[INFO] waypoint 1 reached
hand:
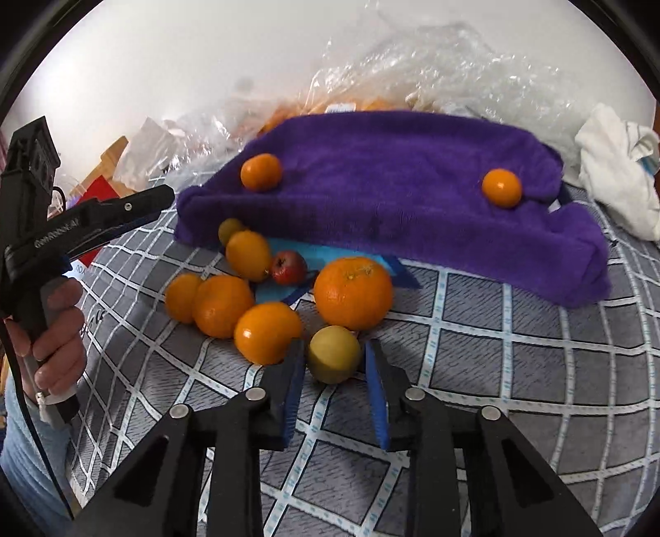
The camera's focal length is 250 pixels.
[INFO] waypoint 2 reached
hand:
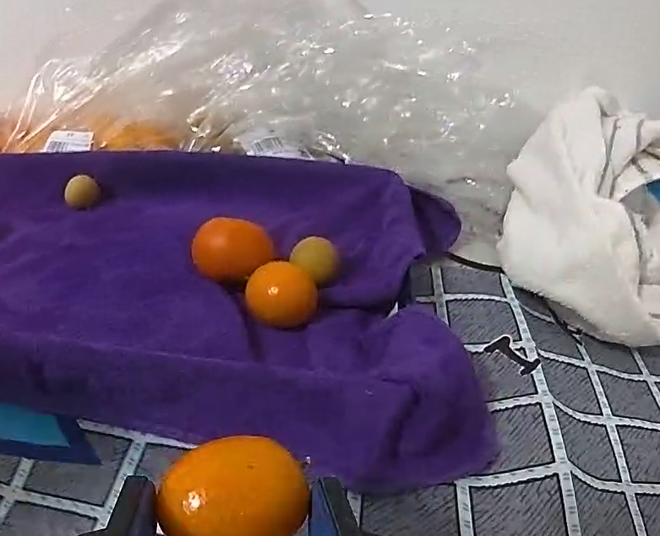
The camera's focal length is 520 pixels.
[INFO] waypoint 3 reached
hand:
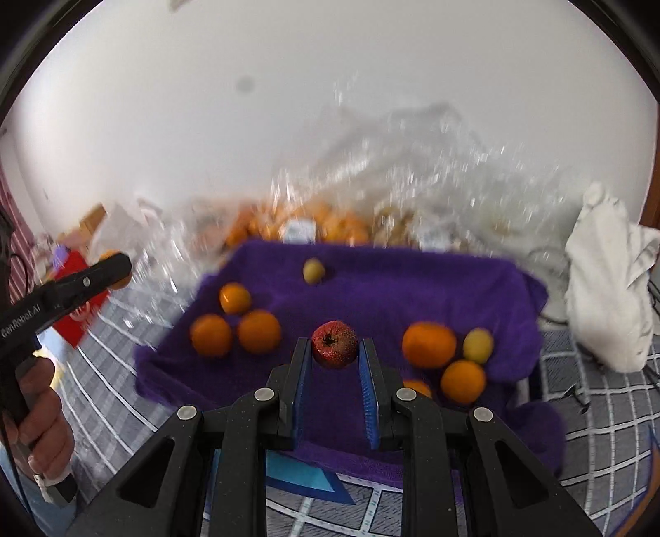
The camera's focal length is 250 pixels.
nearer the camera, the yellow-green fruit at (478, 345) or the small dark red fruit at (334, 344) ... the small dark red fruit
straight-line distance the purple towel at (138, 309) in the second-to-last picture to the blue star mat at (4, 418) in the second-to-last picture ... 88 millimeters
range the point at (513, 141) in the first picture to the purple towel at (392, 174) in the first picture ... 159 millimeters
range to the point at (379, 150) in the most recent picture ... 307 millimeters
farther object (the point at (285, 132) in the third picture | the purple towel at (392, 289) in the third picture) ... the point at (285, 132) in the third picture
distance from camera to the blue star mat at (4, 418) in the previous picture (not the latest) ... 184 millimeters
